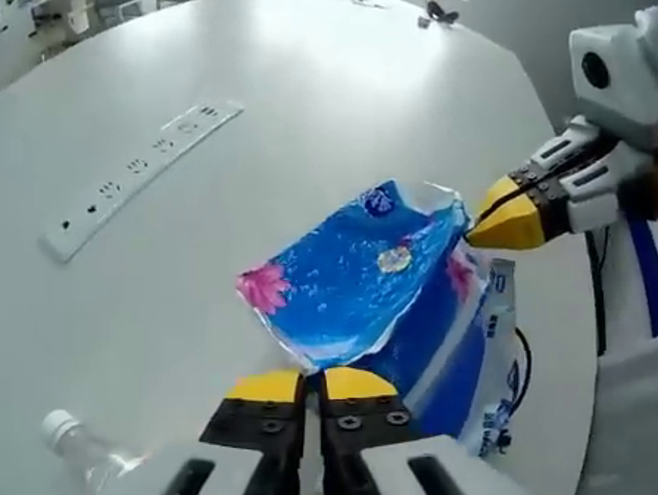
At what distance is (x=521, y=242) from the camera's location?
154 millimetres

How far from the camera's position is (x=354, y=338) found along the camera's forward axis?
129 mm

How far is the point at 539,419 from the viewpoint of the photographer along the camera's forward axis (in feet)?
0.71

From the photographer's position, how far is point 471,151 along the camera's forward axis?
0.43m

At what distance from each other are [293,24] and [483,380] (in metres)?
0.81

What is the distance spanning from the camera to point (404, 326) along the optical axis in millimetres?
143

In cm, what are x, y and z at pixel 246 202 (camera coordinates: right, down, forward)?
(-7.8, -4.3, 28.7)

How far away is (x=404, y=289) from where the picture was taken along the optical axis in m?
0.15

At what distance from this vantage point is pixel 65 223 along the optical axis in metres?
0.22

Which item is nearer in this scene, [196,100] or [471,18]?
[196,100]

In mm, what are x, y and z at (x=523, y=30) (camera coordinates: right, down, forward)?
(1317, -1391, 1364)

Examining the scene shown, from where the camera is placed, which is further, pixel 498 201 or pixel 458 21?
pixel 458 21

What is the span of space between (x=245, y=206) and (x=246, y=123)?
0.14 metres

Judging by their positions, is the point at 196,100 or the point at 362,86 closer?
the point at 196,100

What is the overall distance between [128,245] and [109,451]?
17.5 cm

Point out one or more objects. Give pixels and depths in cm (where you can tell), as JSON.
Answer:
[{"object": "white power strip", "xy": [139, 159], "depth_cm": 28.8}, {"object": "white table", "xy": [53, 292], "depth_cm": 18.8}, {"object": "white-and-blue bag", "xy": [498, 366], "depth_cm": 20.7}, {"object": "blue tissue pack", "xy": [355, 280], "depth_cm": 15.3}, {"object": "clear bottle", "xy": [80, 448]}]

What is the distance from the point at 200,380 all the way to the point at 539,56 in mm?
2402

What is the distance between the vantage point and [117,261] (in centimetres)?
22.2
